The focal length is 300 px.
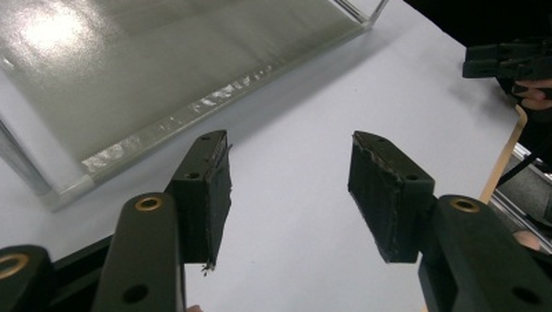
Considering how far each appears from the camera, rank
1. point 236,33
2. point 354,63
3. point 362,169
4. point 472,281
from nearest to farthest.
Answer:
point 472,281, point 362,169, point 236,33, point 354,63

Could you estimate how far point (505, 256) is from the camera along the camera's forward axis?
2.25 inches

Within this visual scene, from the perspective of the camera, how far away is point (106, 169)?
0.810 ft

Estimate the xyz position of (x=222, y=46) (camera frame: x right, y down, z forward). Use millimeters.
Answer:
(-65, -134, 363)

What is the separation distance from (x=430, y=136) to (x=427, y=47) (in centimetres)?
20.1

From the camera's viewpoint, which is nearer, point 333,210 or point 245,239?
point 245,239

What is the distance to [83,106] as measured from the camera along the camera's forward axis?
0.894 ft

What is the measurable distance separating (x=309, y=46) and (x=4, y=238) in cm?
37.1

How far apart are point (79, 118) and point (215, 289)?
193 millimetres

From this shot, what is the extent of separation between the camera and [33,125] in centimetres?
25.0

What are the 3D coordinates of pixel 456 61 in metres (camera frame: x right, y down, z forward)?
(0.307, -0.162, 0.513)

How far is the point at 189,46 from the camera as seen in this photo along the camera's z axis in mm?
348

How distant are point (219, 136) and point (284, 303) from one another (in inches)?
7.25

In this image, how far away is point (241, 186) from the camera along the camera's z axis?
279 millimetres

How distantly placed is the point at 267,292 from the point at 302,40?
319 mm

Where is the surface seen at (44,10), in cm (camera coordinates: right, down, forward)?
(-24.6, -15.5, 31.4)

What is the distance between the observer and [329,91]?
14.95 inches

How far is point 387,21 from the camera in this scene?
0.51m

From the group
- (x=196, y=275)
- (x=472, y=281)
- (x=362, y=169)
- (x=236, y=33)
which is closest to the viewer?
(x=472, y=281)

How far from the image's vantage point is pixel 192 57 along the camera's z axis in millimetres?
341

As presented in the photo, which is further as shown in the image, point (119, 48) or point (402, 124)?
point (402, 124)

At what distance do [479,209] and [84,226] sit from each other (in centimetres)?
25.1

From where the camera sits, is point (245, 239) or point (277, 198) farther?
point (277, 198)
